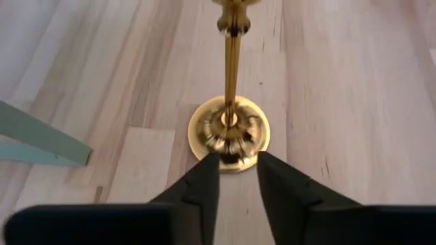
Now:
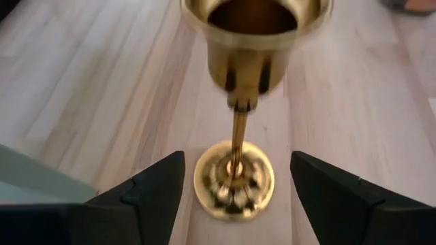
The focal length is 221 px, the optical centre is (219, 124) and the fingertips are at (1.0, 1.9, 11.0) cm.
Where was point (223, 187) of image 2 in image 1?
[219, 140]
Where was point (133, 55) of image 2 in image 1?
[119, 12]
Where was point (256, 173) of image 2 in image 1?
[251, 128]
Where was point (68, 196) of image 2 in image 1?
[66, 152]
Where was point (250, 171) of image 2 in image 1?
[245, 126]
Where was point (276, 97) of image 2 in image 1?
[271, 52]
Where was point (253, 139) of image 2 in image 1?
[247, 94]
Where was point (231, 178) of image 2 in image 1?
[226, 129]
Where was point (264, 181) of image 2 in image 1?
[259, 137]
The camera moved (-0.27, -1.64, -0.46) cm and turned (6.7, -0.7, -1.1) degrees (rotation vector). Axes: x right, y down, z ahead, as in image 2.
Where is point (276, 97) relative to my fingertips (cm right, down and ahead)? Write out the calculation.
Match in image 1: (271, 52)
Lens distortion: small
Without the rotation = (271, 52) rotated by (-6.7, 0.7, 1.1) degrees = (273, 80)
Disparity in y = 80 - 97 = -17 px
Pixels from centre = 80 - 124 = -44 px
Depth = (focal length × move down - pixels from centre × move ahead) / disparity = (221 × (-1.64) - (-44) × (-0.46)) / (-17) = (-362.44 - 20.24) / (-17) = -382.68 / (-17) = 22.5 cm
Right of the camera = (x - centre x) × depth / focal length = (276 - 219) × 22.5 / 221 = 5.8 cm
Down from the camera = (y - centre y) × depth / focal length = (97 - 124) × 22.5 / 221 = -2.7 cm
From the fingertips = (right, down, depth) - fingertips = (5.8, -2.7, 22.5) - (1.0, 1.9, 11.0) = (4.8, -4.6, 11.5) cm
Between the fingers? no
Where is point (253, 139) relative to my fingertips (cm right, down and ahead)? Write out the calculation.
Match in image 1: (247, 94)
Lens distortion: small
Without the rotation = (247, 94) rotated by (-6.7, 0.7, 1.1) degrees = (250, 121)
Disparity in y = 121 - 139 = -18 px
Pixels from centre = 121 - 124 = -3 px
Depth = (focal length × move down - pixels from centre × move ahead) / disparity = (221 × (-1.64) - (-3) × (-0.46)) / (-18) = (-362.44 - 1.38) / (-18) = -363.82 / (-18) = 20.2 cm
Right of the camera = (x - centre x) × depth / focal length = (253 - 219) × 20.2 / 221 = 3.1 cm
Down from the camera = (y - centre y) × depth / focal length = (139 - 124) × 20.2 / 221 = 1.4 cm
From the fingertips = (right, down, depth) - fingertips = (3.1, 1.4, 20.2) - (1.0, 1.9, 11.0) = (2.1, -0.5, 9.2) cm
Between the fingers? no
